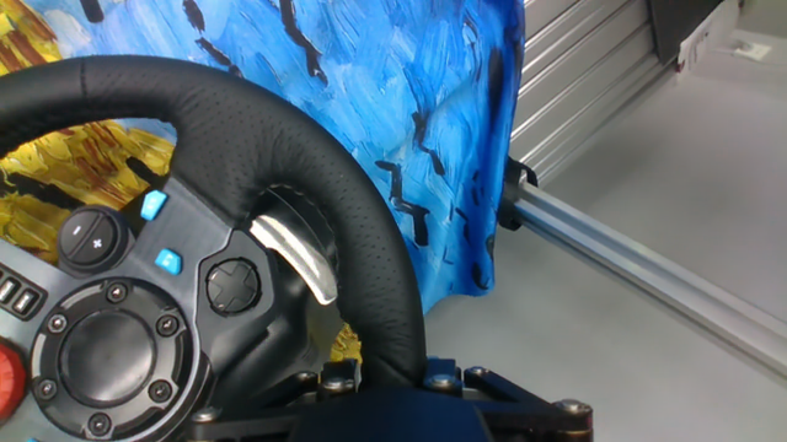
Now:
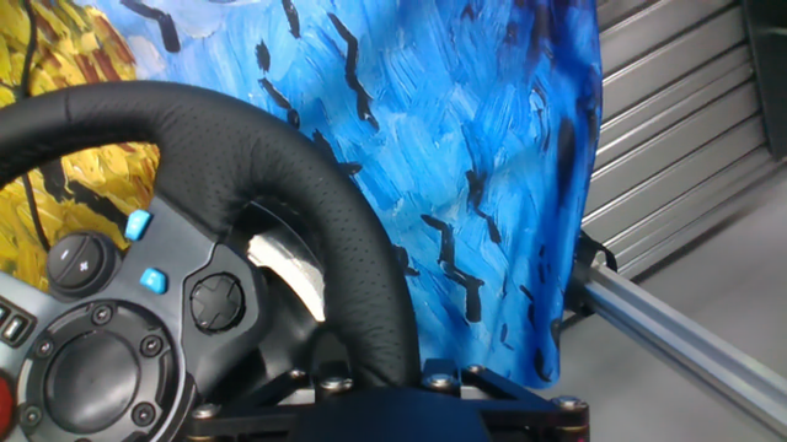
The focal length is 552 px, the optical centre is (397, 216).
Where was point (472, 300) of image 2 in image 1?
[419, 226]
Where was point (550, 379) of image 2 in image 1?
[487, 287]
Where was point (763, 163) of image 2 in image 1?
[652, 67]
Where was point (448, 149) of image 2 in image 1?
[393, 94]
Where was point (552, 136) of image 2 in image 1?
[484, 67]
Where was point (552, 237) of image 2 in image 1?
[486, 162]
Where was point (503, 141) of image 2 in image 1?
[443, 79]
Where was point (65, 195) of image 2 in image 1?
[7, 189]
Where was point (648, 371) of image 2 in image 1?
[559, 259]
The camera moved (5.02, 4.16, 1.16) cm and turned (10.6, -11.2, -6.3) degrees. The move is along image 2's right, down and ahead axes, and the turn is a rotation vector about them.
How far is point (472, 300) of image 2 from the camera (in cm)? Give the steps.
Same point in image 1: (419, 226)
Lens distortion: small
Without the rotation = (419, 226) rotated by (-10.6, 11.2, 6.3) degrees = (524, 340)
Shift in x = 524 - 472 = 52 px
Pixels from centre = 524 - 397 = 127 px
Depth = (focal length * move right - pixels from centre * move ahead) / shift = (552 * 5.02 - 127 * 1.16) / 52 = (2771.04 - 147.32) / 52 = 2623.72 / 52 = 50.5 cm
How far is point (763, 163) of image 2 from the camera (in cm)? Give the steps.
Same point in image 1: (652, 67)
Lens distortion: small
Without the rotation = (652, 67) rotated by (-10.6, 11.2, 6.3) degrees = (799, 199)
Shift in x = 799 - 763 = 36 px
Pixels from centre = 799 - 397 = 402 px
Depth = (focal length * move right - pixels from centre * move ahead) / shift = (552 * 5.02 - 402 * 1.16) / 36 = (2771.04 - 466.32) / 36 = 2304.72 / 36 = 64.0 cm
